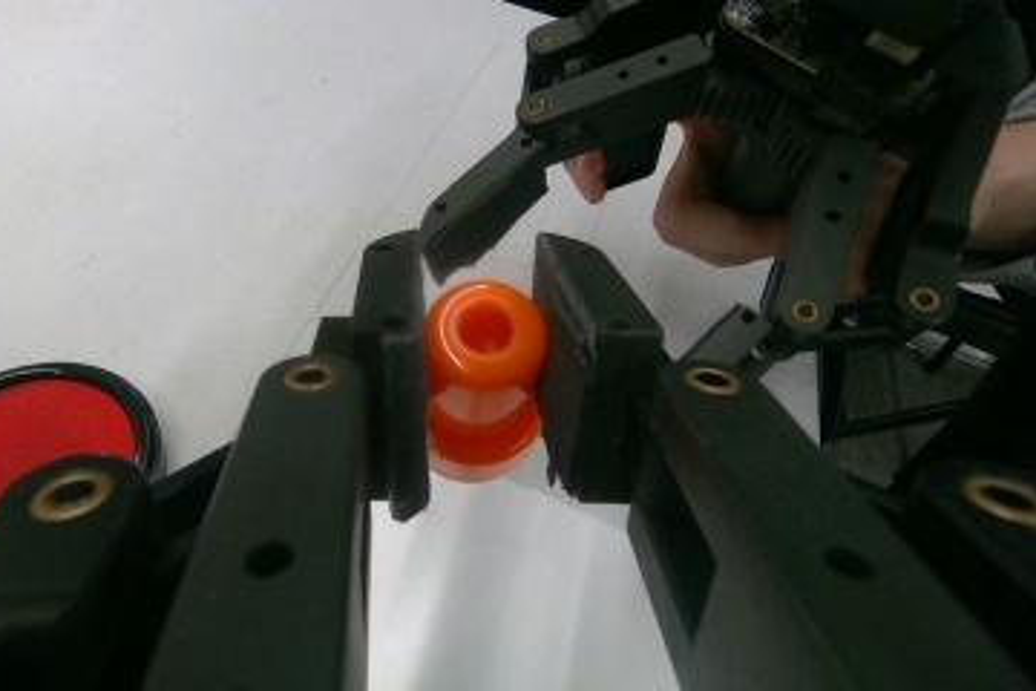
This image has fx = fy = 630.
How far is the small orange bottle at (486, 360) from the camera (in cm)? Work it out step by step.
Real span ≈ 3.6 cm
Edge pixels: (486, 280), (486, 479)
Span in pixels = 479 − 280 = 199 px
Distance from the camera = focal length × real span / span in pixels = 630 × 3.6 / 199 = 11.4 cm
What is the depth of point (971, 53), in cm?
13.6
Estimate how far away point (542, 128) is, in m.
0.155
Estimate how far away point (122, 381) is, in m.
0.194
